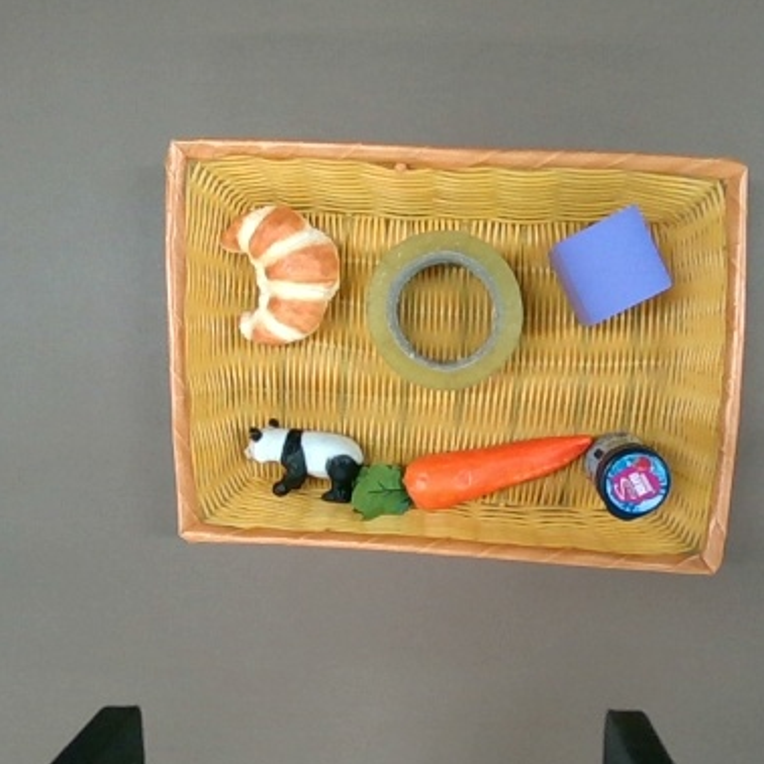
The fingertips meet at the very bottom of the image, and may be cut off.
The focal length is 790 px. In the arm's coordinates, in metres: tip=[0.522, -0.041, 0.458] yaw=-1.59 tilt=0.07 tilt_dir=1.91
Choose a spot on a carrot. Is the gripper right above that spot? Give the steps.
Carrot: pixel (441, 482)
Where the gripper would land: (448, 479)
Error right in the picture ≈ -0.005 m
Error up in the picture ≈ -0.002 m
Picture right, in the arm's axes = (cos(yaw), sin(yaw)) = (cos(-1.59), sin(-1.59)) = (-0.019, -1.000)
Picture up, in the arm's axes = (-sin(yaw), cos(yaw)) = (1.000, -0.019)
Move = error right * picture right + error up * picture up = -0.005 * (-0.019, -1.000) + (-0.002) * (1.000, -0.019) = (-0.002, 0.005) m
New position = tip + move = (0.522, -0.041) + (-0.002, 0.005) = (0.520, -0.036) m
Distance to move = sqrt((-0.002)^2 + 0.005^2) = 0.005 m
Lined up (within 0.02 m)? 0.005 < 0.02, so yes
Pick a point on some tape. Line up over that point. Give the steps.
Tape: pixel (431, 249)
Where the gripper would land: (448, 479)
Error right in the picture ≈ -0.009 m
Error up in the picture ≈ 0.166 m
Picture right, in the arm's axes = (cos(yaw), sin(yaw)) = (cos(-1.59), sin(-1.59)) = (-0.019, -1.000)
Picture up, in the arm's axes = (-sin(yaw), cos(yaw)) = (1.000, -0.019)
Move = error right * picture right + error up * picture up = -0.009 * (-0.019, -1.000) + 0.166 * (1.000, -0.019) = (0.166, 0.006) m
New position = tip + move = (0.522, -0.041) + (0.166, 0.006) = (0.688, -0.035) m
Distance to move = sqrt(0.166^2 + 0.006^2) = 0.166 m
Lined up to begin with (within 0.02 m)? 0.166 >= 0.02, so no
